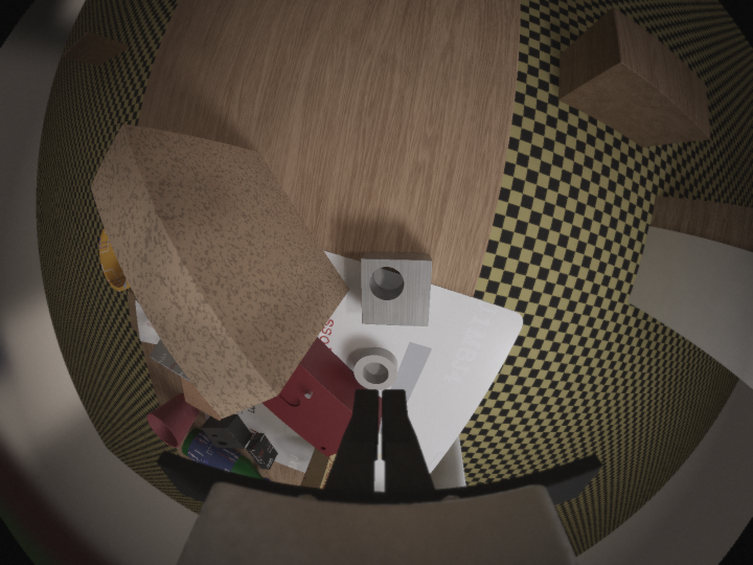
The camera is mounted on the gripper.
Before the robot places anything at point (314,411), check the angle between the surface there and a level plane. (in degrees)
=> 0
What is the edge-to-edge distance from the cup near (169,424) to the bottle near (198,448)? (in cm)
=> 1.3
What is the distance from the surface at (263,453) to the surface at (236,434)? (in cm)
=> 5.5
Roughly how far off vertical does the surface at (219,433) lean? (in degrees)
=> 89
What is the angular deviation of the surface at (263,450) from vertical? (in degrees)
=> 1
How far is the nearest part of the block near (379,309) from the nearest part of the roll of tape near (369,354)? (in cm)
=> 4.6
